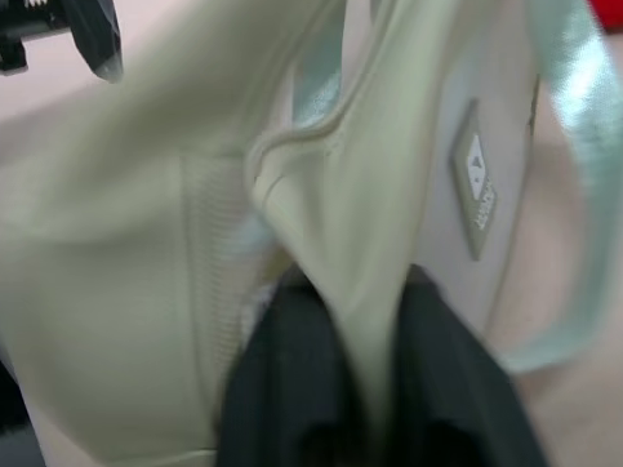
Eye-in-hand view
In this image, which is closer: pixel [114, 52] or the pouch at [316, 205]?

the pouch at [316, 205]

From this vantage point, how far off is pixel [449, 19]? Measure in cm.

approximately 9.6 cm

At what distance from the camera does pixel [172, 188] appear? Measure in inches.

approximately 4.0 in

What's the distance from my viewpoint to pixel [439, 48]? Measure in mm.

approximately 93 mm

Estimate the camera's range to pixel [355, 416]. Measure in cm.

approximately 6.6 cm

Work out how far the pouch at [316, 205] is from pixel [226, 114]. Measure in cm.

approximately 3.4 cm

